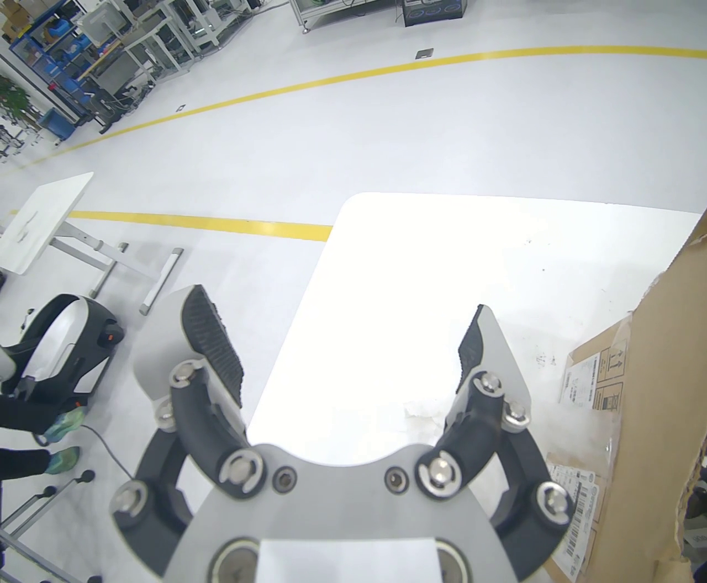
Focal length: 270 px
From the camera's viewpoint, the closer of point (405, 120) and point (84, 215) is point (405, 120).
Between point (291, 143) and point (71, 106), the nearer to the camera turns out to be point (291, 143).
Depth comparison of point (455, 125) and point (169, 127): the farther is point (169, 127).
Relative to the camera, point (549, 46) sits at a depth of five feet.
